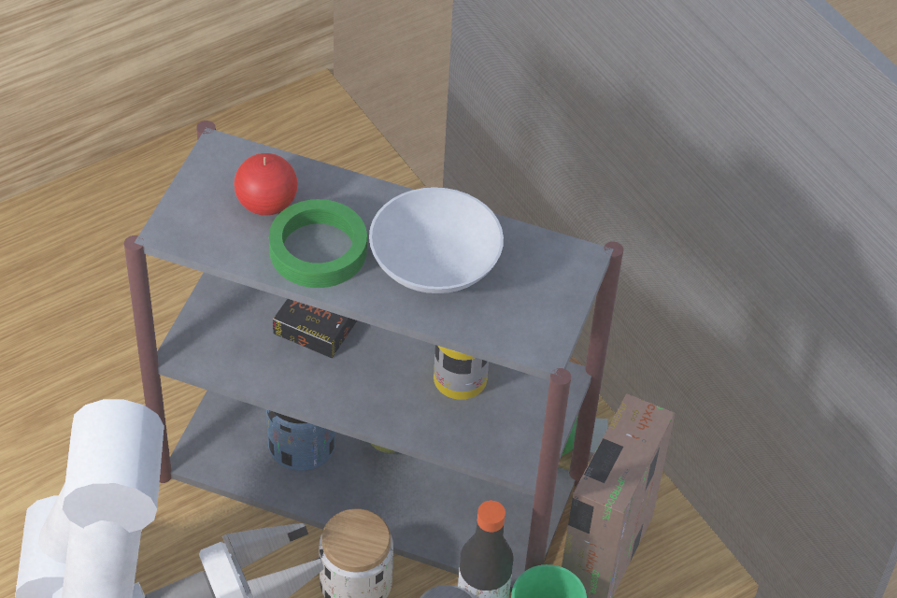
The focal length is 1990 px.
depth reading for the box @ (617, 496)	221 centimeters
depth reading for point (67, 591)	216 centimeters
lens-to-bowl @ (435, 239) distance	214 centimeters
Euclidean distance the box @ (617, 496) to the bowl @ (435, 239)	35 centimeters
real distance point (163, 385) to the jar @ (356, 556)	42 centimeters
